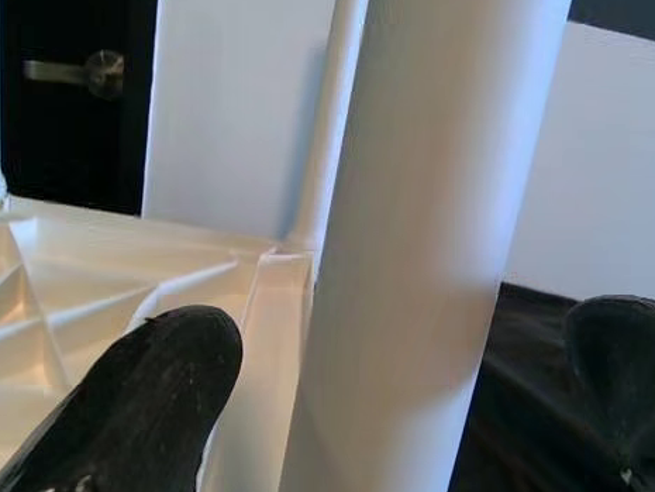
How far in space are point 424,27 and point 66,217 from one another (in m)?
0.56

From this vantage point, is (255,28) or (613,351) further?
(255,28)

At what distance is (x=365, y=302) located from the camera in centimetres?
9.2

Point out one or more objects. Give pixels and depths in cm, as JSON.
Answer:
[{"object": "metal handle", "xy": [71, 71], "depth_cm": 78.7}]

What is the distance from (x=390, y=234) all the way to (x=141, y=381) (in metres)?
0.04

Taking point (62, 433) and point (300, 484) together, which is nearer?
point (62, 433)

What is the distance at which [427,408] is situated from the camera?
9.2cm

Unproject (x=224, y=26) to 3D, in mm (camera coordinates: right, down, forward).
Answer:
(-122, -263, 692)

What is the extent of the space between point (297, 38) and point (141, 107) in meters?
0.21

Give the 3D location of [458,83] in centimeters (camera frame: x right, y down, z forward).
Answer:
(1.9, -2.4, 8.4)

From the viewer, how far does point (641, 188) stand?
0.72 metres

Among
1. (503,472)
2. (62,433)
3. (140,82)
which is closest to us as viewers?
(62,433)

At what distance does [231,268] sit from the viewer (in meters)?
0.53

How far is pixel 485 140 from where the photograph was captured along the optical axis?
85 millimetres

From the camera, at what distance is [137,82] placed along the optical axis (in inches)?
27.95

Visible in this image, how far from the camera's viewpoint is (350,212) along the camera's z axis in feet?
0.31

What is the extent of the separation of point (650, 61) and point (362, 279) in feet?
2.43

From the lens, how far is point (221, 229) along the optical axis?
0.76 meters
